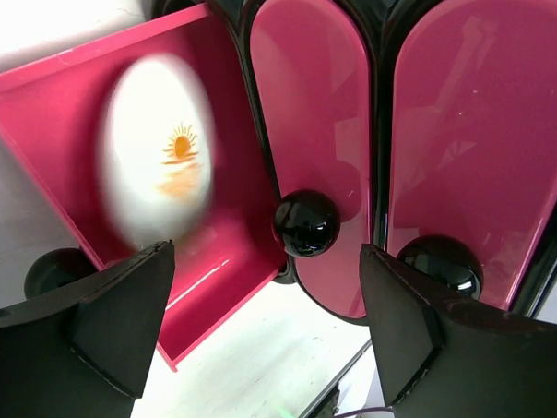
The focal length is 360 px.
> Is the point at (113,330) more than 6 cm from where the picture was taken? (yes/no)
yes
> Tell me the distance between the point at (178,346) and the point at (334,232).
12.2 cm
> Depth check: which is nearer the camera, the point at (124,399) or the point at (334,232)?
the point at (124,399)
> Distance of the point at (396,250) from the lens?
15.1 cm
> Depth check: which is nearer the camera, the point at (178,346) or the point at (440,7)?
the point at (440,7)
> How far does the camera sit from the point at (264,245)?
25.6 cm
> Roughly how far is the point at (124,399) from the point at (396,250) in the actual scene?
11.2 cm
